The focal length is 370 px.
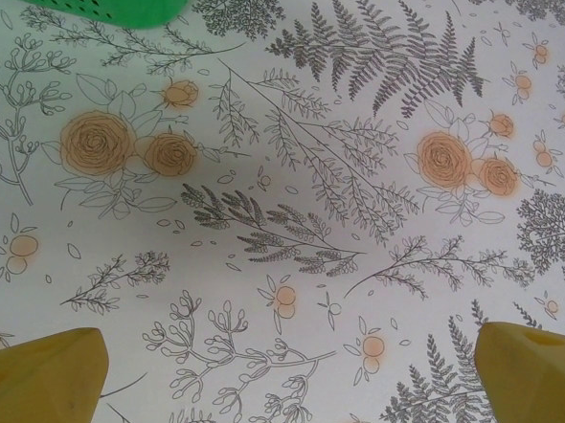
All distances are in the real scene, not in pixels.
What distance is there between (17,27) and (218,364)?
22.5cm

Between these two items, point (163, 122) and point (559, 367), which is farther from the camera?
point (163, 122)

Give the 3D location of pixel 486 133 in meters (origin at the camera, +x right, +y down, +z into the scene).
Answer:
(0.143, -0.055, 0.258)

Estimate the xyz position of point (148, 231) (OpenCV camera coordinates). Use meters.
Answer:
(-0.073, 0.011, 0.204)

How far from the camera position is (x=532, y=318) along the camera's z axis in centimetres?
23.4

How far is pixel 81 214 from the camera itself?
0.200 m

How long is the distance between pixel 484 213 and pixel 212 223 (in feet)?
0.576

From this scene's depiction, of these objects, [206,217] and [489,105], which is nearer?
[206,217]

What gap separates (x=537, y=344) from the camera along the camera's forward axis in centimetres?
7.6

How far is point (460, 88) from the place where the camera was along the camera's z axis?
26.3 centimetres

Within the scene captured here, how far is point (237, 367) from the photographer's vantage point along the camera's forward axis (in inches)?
7.76

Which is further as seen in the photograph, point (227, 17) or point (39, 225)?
point (227, 17)

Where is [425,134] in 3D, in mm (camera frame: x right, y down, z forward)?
(96, -52, 249)

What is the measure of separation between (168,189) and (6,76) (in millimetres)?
112

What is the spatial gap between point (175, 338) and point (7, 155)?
0.134 meters

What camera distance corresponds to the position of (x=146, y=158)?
8.37 inches

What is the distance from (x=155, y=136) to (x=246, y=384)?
14.7 cm

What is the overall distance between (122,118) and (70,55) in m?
0.050

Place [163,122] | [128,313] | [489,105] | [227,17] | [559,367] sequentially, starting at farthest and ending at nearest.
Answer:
[489,105], [227,17], [163,122], [128,313], [559,367]

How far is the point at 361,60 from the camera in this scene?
0.829ft

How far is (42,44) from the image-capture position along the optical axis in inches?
8.51

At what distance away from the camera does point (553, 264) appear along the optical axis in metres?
0.245

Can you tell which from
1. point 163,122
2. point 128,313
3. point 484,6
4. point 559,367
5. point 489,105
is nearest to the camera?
point 559,367
